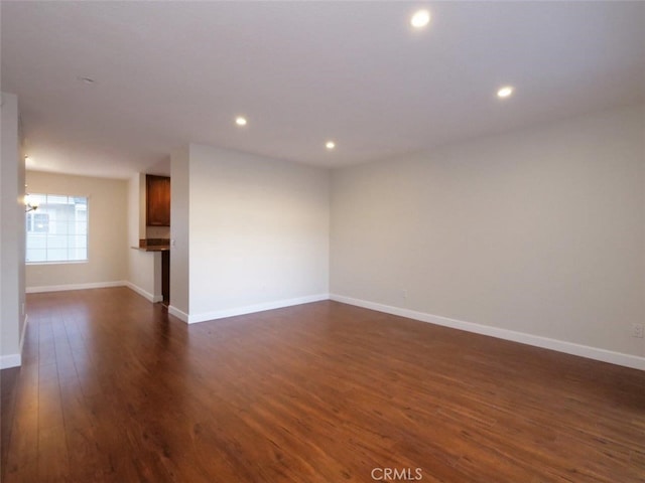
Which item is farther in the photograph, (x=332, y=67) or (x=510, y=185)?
(x=510, y=185)

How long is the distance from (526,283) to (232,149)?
169 inches

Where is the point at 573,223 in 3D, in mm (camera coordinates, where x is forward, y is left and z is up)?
(3367, -2659, 186)

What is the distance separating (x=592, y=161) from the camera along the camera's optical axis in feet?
10.7

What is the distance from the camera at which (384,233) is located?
206 inches

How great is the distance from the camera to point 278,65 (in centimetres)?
237

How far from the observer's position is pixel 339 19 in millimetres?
1860

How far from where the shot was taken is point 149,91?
2.80 metres

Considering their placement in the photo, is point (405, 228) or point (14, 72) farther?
point (405, 228)

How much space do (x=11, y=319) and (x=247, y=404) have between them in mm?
2418

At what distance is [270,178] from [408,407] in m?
4.03

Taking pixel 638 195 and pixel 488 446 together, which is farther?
pixel 638 195

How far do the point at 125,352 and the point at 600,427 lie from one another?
412 cm

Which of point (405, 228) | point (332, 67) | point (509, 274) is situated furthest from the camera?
point (405, 228)

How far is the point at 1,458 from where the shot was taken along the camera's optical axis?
176 centimetres

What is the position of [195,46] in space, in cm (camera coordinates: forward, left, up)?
(213, 85, 131)

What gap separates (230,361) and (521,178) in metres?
3.83

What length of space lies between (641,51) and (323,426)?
3345 millimetres

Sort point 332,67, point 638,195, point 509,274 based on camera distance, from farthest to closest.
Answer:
point 509,274, point 638,195, point 332,67

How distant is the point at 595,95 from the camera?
2.85 metres

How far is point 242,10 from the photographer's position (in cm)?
179

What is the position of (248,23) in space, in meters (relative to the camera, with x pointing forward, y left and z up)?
(1.90, 0.44, 1.30)

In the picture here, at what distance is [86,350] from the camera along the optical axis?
3436mm
